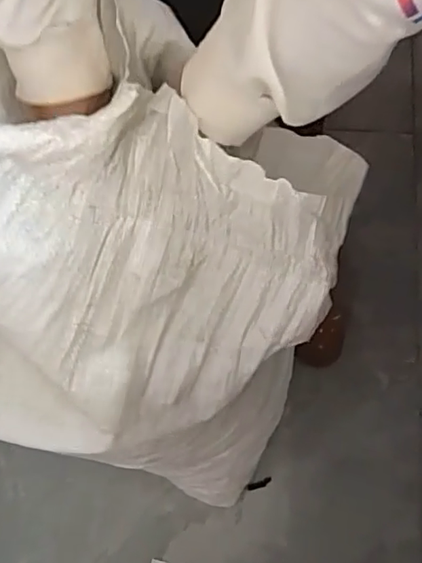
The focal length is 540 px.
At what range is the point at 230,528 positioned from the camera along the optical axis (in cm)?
67.0

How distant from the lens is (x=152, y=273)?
1.268 feet

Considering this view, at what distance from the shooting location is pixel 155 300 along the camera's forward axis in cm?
39.7

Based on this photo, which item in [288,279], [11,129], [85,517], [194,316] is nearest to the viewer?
[11,129]

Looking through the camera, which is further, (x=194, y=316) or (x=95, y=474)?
(x=95, y=474)

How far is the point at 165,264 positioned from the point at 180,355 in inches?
2.95

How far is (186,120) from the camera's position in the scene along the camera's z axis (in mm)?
348

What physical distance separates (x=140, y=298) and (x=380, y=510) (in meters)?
0.484

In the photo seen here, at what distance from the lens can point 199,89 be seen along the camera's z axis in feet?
1.104

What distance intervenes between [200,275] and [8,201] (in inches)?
5.44

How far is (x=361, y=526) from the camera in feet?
2.198

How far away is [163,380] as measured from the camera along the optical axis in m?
0.427

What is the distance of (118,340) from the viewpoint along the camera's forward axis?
406 millimetres

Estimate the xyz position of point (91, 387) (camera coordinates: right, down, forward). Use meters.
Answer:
(-0.090, 0.080, 0.395)

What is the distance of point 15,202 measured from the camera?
34.8 centimetres

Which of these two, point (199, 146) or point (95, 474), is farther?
point (95, 474)

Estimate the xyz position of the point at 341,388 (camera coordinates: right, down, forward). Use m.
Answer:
(0.173, 0.142, 0.709)

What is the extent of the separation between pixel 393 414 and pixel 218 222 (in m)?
0.464

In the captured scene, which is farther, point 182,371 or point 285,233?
point 182,371

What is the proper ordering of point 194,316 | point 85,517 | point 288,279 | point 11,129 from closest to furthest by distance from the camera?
1. point 11,129
2. point 288,279
3. point 194,316
4. point 85,517

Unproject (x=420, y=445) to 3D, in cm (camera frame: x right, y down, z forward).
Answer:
(27.8, 21.9, 70.4)

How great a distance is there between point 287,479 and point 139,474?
19.5 centimetres

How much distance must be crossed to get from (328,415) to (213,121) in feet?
1.589
